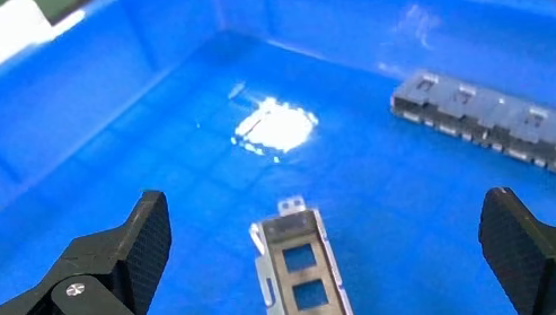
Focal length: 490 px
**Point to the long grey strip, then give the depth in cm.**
x=501, y=122, 27.8 cm

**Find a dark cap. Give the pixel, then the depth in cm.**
Not in the image.

